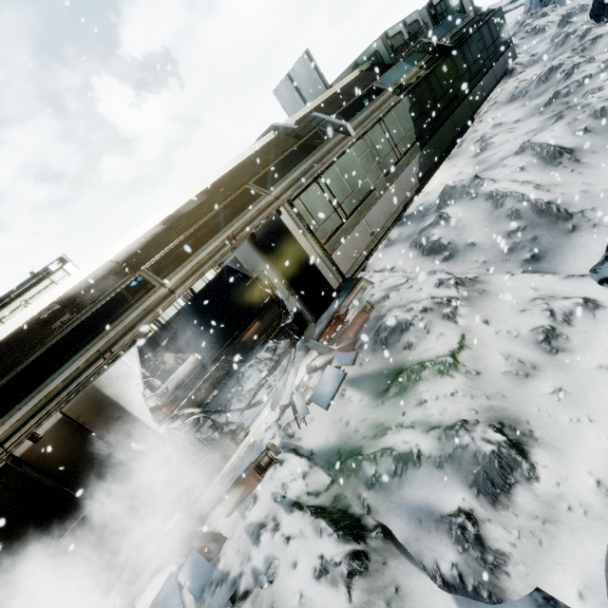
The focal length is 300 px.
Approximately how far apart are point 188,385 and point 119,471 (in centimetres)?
585

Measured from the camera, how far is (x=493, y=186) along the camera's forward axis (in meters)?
7.59

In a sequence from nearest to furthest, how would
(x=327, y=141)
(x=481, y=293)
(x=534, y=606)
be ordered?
(x=534, y=606), (x=481, y=293), (x=327, y=141)

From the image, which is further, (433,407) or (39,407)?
(39,407)

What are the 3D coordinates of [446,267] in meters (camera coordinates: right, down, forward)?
(3.39, -0.87, 7.21)

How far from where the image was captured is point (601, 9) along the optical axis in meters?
14.2

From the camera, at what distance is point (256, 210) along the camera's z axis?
304 inches

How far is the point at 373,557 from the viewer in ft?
11.5

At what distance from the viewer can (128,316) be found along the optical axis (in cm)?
608

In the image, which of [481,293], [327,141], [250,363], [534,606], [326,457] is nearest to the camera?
[534,606]

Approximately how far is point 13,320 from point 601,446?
1077 cm

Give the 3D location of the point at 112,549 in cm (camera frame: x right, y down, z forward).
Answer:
(-332, 426, 528)

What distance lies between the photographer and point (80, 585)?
5.01 m

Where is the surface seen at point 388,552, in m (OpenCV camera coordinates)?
(0.98, 2.91, 3.56)

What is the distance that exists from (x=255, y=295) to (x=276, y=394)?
8136 millimetres

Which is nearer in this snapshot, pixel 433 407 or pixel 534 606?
pixel 534 606

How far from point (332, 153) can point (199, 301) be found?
919 centimetres

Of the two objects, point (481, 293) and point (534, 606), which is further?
point (481, 293)

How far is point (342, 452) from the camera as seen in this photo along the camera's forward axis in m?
4.81

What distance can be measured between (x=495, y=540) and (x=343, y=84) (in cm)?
1570

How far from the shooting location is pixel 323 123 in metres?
9.70

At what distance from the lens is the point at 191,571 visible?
454cm

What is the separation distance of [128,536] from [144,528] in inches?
15.9
